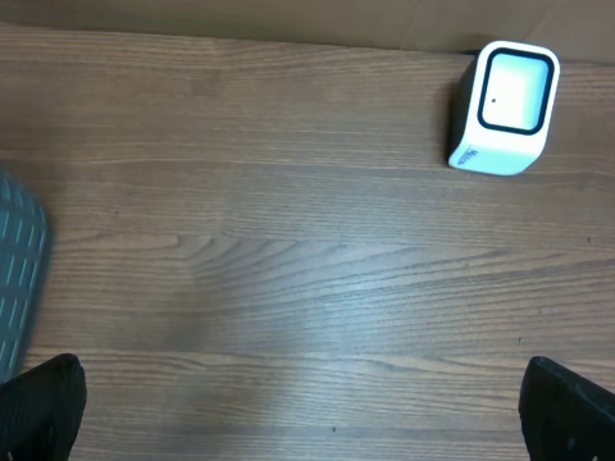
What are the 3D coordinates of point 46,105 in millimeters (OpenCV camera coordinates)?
(-306, -147, 479)

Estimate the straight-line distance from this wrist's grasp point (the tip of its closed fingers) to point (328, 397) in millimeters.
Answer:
366

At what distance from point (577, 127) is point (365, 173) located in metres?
0.281

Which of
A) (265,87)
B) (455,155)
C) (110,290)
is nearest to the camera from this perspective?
(110,290)

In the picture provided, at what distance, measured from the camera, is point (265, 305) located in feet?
1.470

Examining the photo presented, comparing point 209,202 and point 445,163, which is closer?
point 209,202

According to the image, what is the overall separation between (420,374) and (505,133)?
272 millimetres

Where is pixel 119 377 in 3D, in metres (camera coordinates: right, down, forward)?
(-0.193, 0.151, 0.420)

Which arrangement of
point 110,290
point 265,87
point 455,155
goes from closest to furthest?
point 110,290
point 455,155
point 265,87

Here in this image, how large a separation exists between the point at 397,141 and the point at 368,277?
6.65 inches

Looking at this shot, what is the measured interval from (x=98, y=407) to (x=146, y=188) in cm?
23.5

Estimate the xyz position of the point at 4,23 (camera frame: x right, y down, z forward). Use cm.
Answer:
(-37.2, -25.4, 49.8)

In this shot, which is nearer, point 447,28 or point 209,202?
point 209,202

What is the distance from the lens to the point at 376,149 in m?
0.499

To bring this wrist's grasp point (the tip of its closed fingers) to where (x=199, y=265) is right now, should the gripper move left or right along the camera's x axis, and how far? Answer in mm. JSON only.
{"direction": "left", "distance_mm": 115}

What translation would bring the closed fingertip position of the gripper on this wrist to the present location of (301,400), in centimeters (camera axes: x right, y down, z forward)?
(-0.3, 14.2, 33.5)

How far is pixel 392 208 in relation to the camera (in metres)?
0.484

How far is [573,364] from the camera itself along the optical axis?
460mm

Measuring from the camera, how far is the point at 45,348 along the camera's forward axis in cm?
42.0

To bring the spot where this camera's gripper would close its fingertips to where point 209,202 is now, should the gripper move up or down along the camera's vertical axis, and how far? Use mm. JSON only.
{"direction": "up", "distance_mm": 65}

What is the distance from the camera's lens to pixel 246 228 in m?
0.465

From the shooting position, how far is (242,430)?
41.9 cm

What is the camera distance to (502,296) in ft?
1.546

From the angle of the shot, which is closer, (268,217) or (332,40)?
(268,217)

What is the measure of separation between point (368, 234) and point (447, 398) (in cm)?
19.4

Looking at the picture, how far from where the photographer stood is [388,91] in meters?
0.518

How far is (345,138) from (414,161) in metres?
0.087
